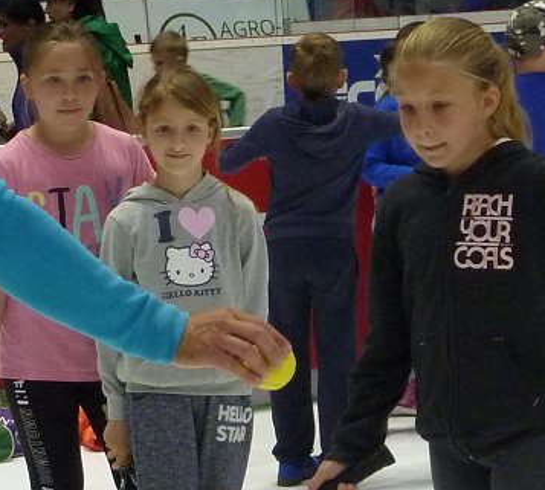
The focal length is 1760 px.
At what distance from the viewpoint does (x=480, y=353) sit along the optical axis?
3.18 meters

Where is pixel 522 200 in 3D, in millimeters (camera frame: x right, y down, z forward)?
(444, -78, 3171)

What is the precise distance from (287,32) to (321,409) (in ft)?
25.1

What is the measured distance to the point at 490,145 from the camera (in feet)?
10.8

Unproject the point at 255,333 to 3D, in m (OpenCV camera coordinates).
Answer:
(-0.02, 0.12, 2.42)

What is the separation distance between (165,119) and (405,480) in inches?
115

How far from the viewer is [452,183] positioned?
3.27 meters

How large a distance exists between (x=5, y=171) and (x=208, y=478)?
1.09m

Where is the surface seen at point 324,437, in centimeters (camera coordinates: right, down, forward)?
(21, 77, 704)

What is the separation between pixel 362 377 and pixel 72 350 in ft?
4.29

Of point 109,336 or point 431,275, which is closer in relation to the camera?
point 109,336

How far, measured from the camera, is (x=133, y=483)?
4.55m

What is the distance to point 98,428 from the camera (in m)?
4.66

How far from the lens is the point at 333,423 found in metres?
6.98

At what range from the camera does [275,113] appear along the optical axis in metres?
7.03

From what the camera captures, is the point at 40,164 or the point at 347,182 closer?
the point at 40,164

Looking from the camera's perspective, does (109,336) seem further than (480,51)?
No

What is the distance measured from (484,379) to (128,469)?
1.60 meters

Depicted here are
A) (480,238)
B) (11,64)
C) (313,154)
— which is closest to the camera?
(480,238)

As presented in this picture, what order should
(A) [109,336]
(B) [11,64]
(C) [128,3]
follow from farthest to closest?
(C) [128,3], (B) [11,64], (A) [109,336]

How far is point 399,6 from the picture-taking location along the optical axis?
14759 mm

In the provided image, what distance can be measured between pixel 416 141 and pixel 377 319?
1.19 feet

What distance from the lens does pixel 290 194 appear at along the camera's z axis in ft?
23.1
